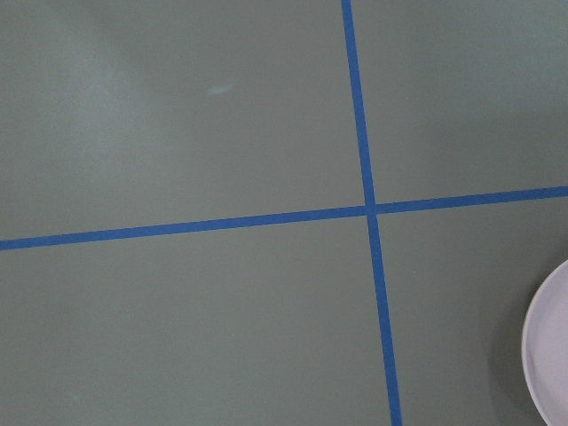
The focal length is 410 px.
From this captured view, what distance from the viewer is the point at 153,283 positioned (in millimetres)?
412

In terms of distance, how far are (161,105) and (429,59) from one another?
28.2cm

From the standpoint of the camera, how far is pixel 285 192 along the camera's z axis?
0.415 m

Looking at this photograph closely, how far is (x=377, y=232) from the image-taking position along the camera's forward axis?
0.405 metres

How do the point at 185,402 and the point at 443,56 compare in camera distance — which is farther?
the point at 443,56

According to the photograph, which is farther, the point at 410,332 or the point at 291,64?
the point at 291,64

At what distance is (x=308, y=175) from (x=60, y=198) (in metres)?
0.259

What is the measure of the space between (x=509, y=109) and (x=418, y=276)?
0.191m

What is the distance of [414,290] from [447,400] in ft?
0.342

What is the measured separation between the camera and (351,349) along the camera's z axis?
1.287 feet

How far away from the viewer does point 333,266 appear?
0.403 meters

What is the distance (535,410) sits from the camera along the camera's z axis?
375 mm

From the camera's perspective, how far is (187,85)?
436mm

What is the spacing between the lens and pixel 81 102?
0.441 metres

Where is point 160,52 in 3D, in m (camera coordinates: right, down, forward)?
(-0.133, -0.174, 0.442)

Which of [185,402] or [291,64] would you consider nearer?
[185,402]

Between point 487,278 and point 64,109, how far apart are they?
46.6cm

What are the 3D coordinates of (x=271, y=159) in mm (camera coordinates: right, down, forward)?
(-13, -57, 420)

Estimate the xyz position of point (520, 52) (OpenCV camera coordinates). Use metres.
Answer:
(0.241, -0.165, 0.418)

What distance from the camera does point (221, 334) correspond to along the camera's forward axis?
40.2 centimetres

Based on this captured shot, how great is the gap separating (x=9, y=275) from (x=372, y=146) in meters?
0.394
